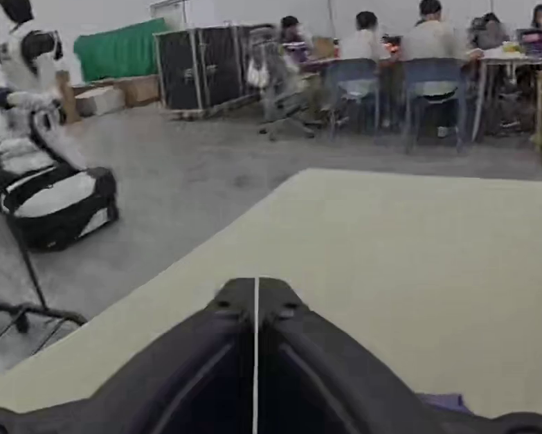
Q1. Determine whether the surface at [11, 65] is located at a distance greater than 4m from the camera.
(1) No
(2) Yes
A1. (1)

Q2. Which of these is closer to the viewer: the surface at [419, 331] or the surface at [428, 250]?
(1) the surface at [428, 250]
(2) the surface at [419, 331]
A2. (2)

Q3. Tell me the distance from the viewpoint to the surface at [426, 288].
(1) 4.77m
(2) 2.65m
(3) 1.47m
(4) 0.82m
A3. (4)

Q4. The surface at [127, 169] is how far from the camera?
(1) 1.72m
(2) 7.21m
(3) 14.76m
(4) 3.52m
A4. (4)

Q5. Check whether the distance from the camera to the surface at [115, 19] exceeds 6m.
(1) Yes
(2) No
A5. (1)

Q6. What is the distance between the camera and the surface at [250, 150]?
(1) 3.73m
(2) 6.60m
(3) 11.68m
A6. (1)

Q7. How far is the surface at [11, 65] to the surface at [127, 169]?
(1) 2.79m
(2) 4.26m
(3) 1.82m
(4) 6.53m
A7. (3)

Q8. How much is the distance from the surface at [426, 288] to the surface at [419, 331]?
(1) 0.14m
(2) 0.58m
(3) 0.28m
(4) 0.07m
A8. (1)

